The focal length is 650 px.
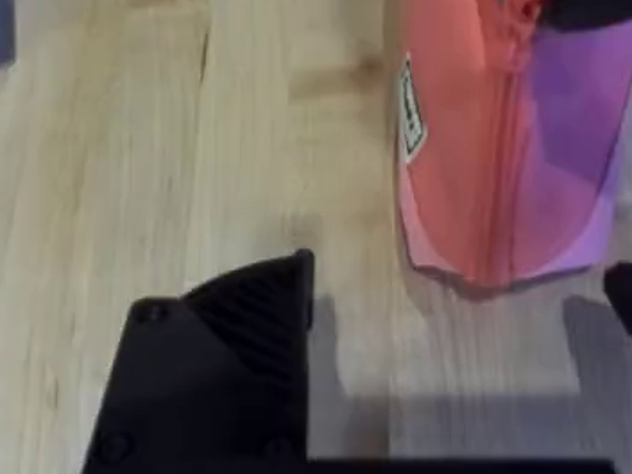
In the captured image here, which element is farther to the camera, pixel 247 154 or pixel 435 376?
pixel 247 154

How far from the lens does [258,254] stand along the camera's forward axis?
0.29 metres

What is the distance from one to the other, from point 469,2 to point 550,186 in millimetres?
68

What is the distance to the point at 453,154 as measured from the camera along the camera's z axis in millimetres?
221

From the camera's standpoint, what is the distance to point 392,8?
32.2 cm

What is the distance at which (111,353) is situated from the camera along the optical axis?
289mm

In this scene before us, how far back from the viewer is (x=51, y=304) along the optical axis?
302 millimetres

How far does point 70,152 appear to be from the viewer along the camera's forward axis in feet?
1.07

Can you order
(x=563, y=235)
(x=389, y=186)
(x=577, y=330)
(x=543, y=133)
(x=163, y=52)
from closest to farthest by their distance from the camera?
(x=543, y=133)
(x=563, y=235)
(x=577, y=330)
(x=389, y=186)
(x=163, y=52)

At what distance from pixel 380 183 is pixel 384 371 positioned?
3.29 inches

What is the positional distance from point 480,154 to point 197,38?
0.19 metres

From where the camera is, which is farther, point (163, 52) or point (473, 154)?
point (163, 52)

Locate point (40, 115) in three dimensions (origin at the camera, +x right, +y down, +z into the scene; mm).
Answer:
(-143, -63, 337)

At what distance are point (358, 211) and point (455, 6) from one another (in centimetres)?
11.2

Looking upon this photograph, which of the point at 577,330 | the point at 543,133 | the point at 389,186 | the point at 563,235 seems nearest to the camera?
the point at 543,133

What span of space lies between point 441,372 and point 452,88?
114 millimetres

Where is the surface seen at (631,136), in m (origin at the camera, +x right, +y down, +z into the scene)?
(0.136, -0.043, 0.281)

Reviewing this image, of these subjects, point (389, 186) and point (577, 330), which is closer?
point (577, 330)

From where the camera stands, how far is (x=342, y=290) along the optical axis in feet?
0.92

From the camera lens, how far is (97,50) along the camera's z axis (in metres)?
0.34

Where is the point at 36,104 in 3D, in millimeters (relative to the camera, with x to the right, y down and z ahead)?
(-146, -69, 339)

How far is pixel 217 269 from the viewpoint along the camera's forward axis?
11.56 inches

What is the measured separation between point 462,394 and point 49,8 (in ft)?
0.97
